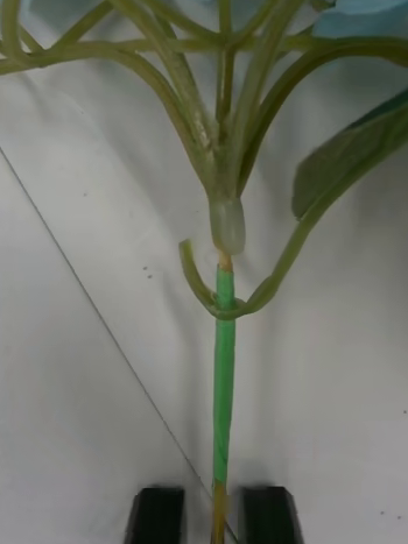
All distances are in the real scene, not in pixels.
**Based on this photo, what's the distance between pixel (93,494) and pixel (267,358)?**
about 4.8 cm

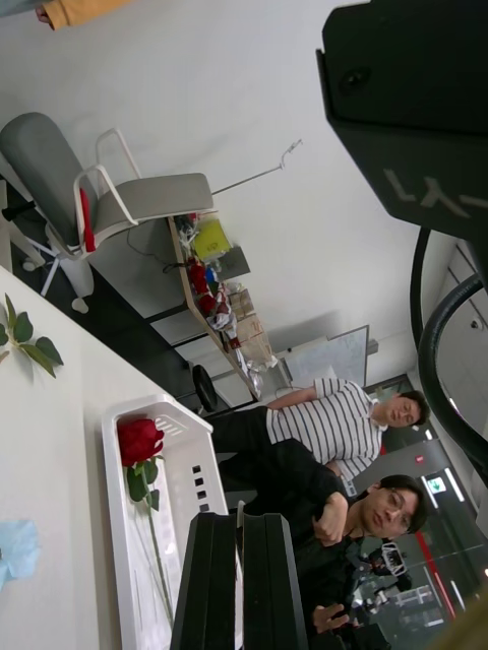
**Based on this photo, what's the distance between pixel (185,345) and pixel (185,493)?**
about 315.5 cm

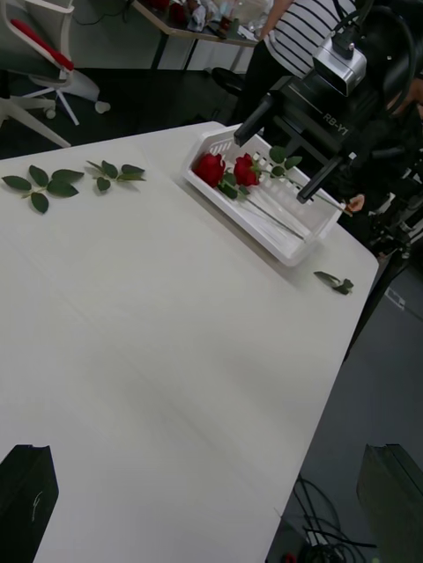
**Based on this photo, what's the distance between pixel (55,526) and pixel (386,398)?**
about 195.6 cm

